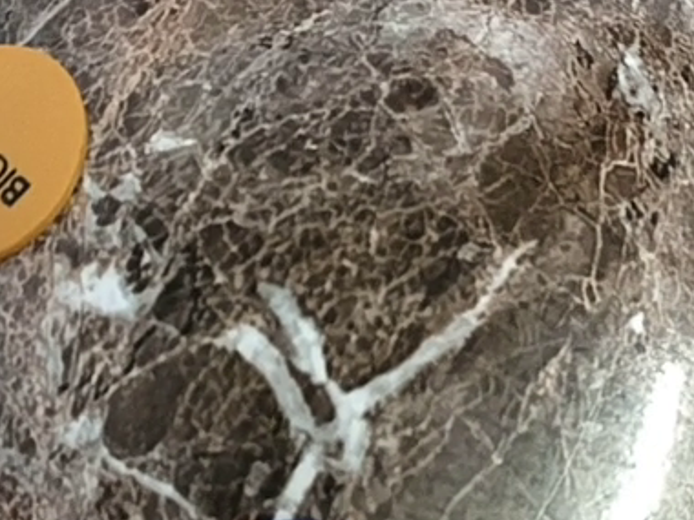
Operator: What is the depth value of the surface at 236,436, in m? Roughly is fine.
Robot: Approximately 0.10 metres.
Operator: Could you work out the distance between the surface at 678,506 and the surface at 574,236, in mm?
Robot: The distance is about 56 millimetres.
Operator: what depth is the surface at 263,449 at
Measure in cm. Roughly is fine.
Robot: The surface at 263,449 sits about 10 centimetres away.
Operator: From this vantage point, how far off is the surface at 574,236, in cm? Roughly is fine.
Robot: The depth is 12 centimetres.
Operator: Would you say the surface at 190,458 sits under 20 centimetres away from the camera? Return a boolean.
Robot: True
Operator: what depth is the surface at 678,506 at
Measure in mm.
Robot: The surface at 678,506 sits about 104 millimetres away.
